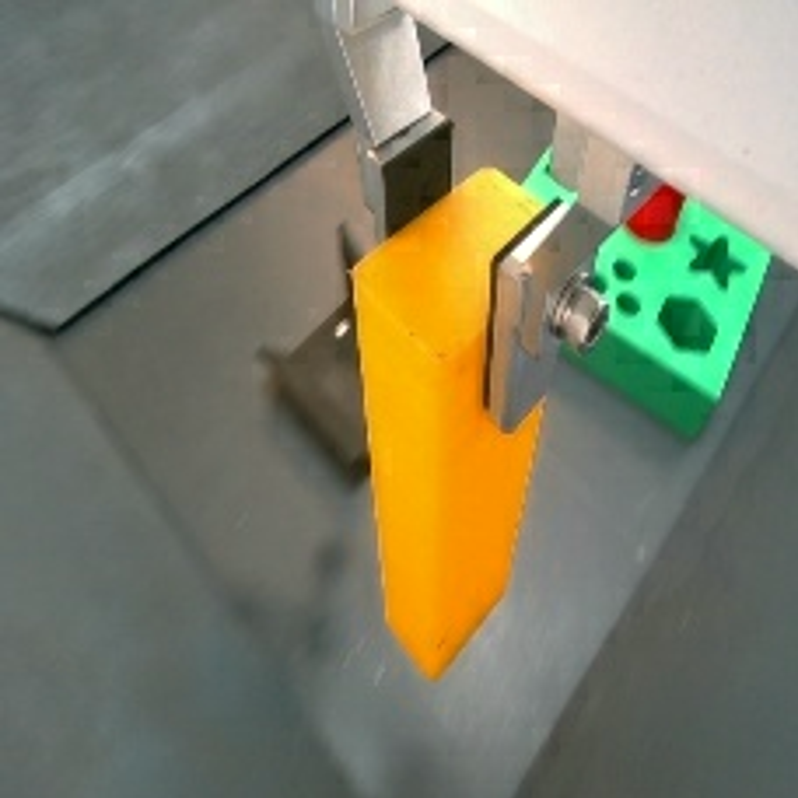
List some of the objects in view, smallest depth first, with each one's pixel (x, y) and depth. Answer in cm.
1. green block with holes: [684, 306]; 49.5 cm
2. red peg: [659, 218]; 50.1 cm

